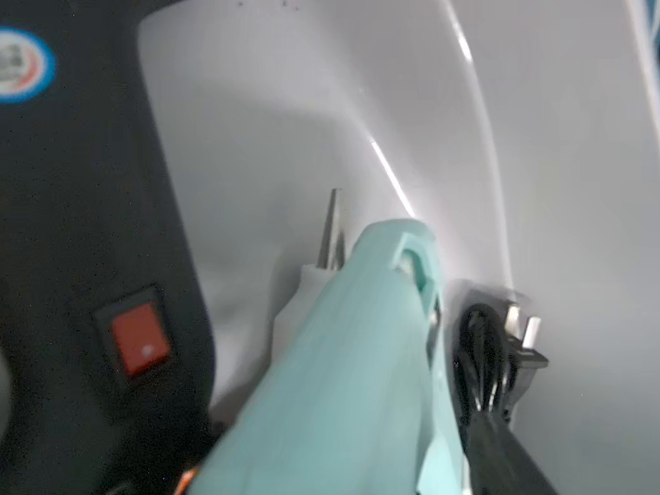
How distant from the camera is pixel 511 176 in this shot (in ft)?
0.478

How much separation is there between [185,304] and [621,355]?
181mm

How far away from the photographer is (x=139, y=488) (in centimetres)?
8.2

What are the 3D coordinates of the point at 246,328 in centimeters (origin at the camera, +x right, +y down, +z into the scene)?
(-2.4, 2.2, 13.6)

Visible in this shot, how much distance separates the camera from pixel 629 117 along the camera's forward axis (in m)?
0.108

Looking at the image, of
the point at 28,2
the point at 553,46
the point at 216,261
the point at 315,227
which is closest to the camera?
the point at 28,2

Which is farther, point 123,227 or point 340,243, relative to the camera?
point 340,243

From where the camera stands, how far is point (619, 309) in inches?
6.56

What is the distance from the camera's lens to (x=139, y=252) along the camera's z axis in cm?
7.8

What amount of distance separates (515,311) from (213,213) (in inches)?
5.70

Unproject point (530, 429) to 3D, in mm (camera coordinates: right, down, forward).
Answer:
(99, 82, 214)

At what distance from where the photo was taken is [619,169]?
0.399 ft

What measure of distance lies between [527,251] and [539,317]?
0.040 metres

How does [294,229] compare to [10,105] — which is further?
[294,229]

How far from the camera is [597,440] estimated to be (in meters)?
0.194

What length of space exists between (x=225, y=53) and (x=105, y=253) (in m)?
0.070

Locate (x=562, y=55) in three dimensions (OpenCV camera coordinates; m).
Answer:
(0.062, -0.048, 0.104)

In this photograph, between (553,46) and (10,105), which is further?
(553,46)

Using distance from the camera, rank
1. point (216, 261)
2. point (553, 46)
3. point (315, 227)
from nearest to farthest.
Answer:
point (553, 46), point (216, 261), point (315, 227)

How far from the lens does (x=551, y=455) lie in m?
0.206

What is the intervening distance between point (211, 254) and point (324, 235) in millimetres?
35

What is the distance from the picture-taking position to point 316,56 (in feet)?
0.440
